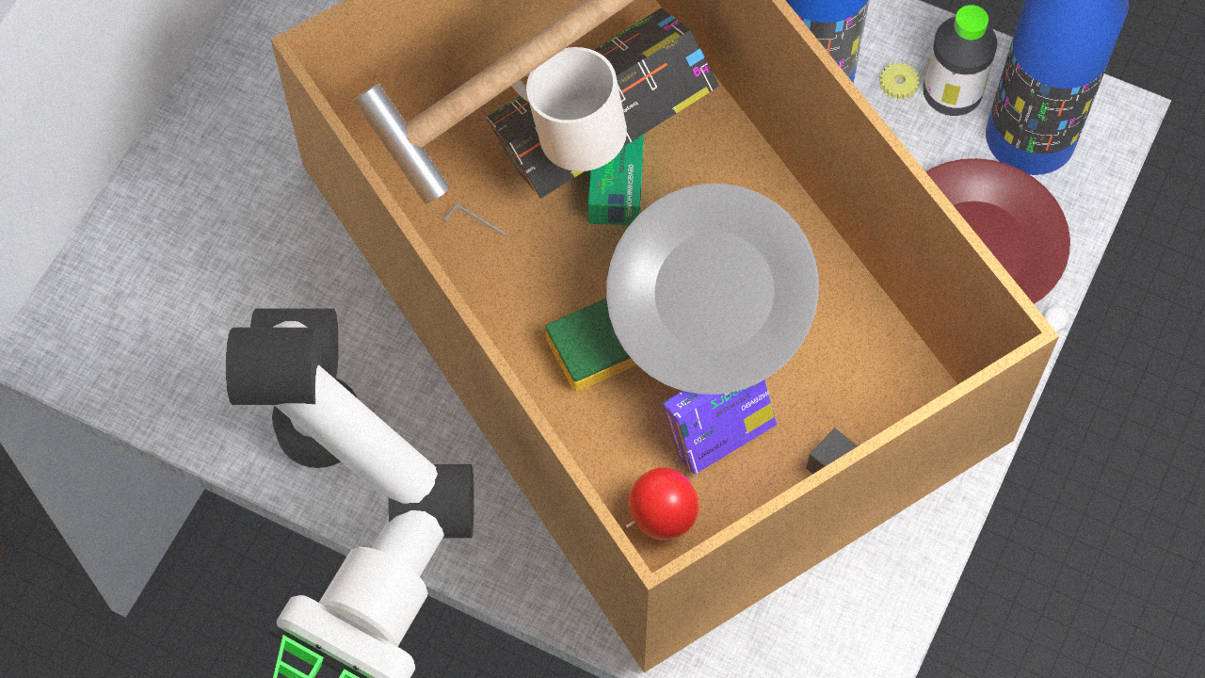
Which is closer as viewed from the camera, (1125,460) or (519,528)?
(519,528)

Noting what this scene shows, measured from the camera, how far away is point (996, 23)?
2965 millimetres

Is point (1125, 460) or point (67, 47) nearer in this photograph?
point (67, 47)

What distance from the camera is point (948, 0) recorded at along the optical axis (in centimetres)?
298.1

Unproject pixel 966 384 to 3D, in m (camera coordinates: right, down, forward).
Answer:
(0.293, 0.037, 1.724)

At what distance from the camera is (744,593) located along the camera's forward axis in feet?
5.992

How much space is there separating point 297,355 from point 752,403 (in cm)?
44.9

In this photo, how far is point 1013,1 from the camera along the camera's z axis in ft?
9.777

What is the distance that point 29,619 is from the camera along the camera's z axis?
2.598 meters

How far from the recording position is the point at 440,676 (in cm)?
256.6

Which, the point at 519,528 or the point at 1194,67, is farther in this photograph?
the point at 1194,67

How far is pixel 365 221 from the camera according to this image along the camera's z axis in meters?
1.918

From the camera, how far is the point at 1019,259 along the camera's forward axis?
6.614ft

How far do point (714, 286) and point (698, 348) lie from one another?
0.057m

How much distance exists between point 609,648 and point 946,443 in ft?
1.116

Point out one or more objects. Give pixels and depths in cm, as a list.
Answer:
- bottle (960, 62): 200.9 cm
- box (717, 423): 189.2 cm

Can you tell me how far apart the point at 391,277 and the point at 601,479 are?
0.266 metres

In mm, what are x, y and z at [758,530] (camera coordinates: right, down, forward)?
(123, 151, 1692)
